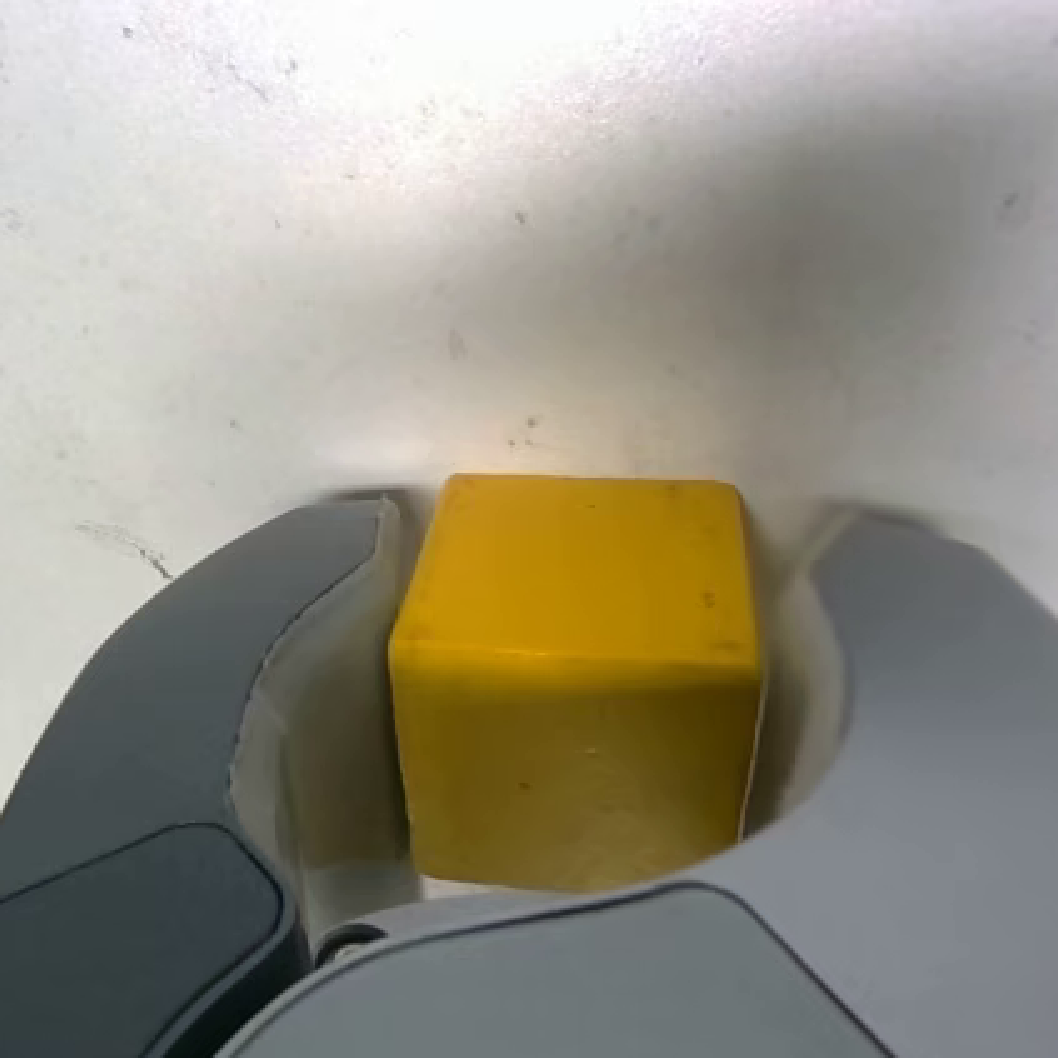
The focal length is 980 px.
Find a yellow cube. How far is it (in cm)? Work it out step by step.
Pixel: (579, 689)
Edge pixels: (391, 684), (761, 684)
Apparent size = 761 - 391 = 370 px
Physical size ≈ 3.9 cm
Depth = focal length * physical size / apparent size = 980 * 3.9 / 370 = 10.3 cm
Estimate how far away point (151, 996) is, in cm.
6.5
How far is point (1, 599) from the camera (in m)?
0.174
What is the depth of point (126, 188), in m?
0.126
